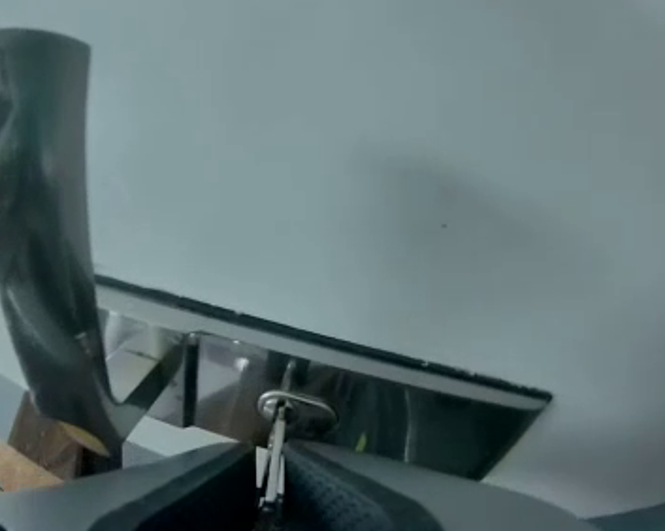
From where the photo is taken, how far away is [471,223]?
103mm

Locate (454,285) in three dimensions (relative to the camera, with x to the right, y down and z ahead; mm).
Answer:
(46, 7, 108)

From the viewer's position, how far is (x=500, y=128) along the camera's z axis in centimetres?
9.5

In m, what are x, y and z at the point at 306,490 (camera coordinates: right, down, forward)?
(-0.005, 0.072, 0.075)

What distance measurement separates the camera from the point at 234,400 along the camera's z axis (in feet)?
0.388

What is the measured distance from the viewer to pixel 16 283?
0.051 m

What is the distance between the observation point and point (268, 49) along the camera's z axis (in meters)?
0.085

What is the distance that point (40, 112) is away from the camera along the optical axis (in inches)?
1.88

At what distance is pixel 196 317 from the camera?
10.8 cm

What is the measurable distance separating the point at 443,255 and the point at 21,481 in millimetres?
630

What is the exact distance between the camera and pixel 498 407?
0.395ft

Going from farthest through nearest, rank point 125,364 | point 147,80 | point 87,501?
1. point 125,364
2. point 147,80
3. point 87,501

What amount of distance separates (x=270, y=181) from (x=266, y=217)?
13 millimetres

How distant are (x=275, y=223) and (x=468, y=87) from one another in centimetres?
8.2

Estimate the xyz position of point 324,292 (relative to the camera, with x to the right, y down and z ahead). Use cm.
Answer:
(-0.3, 1.0, 10.7)

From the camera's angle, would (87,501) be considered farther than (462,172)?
No

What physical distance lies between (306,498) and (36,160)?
0.433 feet

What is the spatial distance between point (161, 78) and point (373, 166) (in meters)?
0.083

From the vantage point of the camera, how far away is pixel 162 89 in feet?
0.282

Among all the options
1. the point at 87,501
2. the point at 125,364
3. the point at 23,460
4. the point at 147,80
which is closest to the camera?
the point at 87,501

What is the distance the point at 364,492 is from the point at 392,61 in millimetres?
128

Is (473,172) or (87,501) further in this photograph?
(473,172)
